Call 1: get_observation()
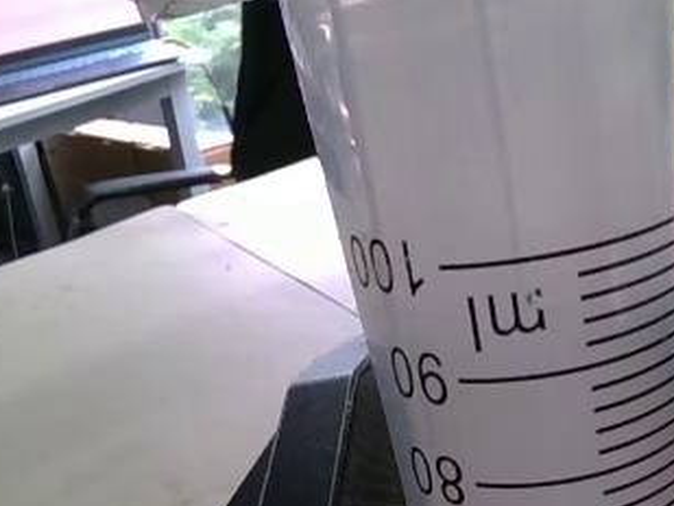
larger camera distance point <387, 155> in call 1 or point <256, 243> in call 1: point <256, 243> in call 1
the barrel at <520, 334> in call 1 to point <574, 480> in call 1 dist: 0.016 m
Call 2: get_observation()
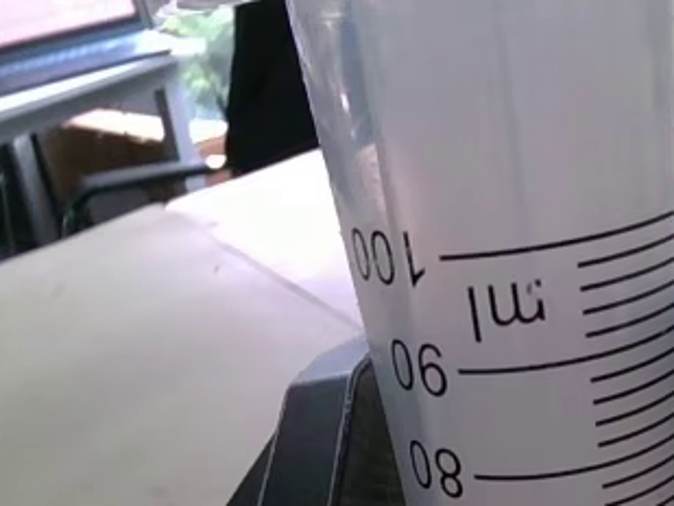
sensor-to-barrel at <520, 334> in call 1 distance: 0.073 m
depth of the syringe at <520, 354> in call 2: 0.075 m
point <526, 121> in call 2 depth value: 0.072 m
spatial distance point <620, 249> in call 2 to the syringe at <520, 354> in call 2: 0.013 m
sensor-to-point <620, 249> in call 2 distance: 0.074 m
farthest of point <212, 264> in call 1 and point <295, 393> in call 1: point <212, 264> in call 1
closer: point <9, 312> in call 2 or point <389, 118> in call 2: point <389, 118> in call 2
